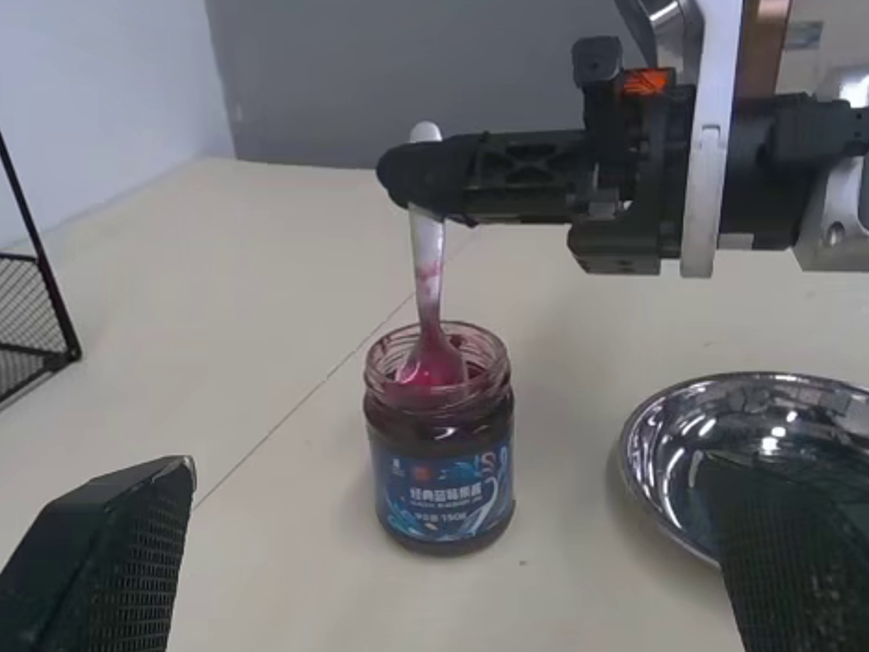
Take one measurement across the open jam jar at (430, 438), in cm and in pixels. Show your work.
True size ≈ 5.1 cm
Edge pixels: (368, 438), (511, 438)
Size in pixels = 511 - 368 = 143 px
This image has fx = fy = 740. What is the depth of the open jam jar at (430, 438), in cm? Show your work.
Distance from the camera = focal length · true size / size in pixels = 740 · 5.1 / 143 = 26.4 cm
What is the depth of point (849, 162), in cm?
19.9
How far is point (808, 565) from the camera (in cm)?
7.6
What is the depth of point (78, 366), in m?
0.442
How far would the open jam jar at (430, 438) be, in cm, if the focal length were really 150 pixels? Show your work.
Distance from the camera = focal length · true size / size in pixels = 150 · 5.1 / 143 = 5.3 cm
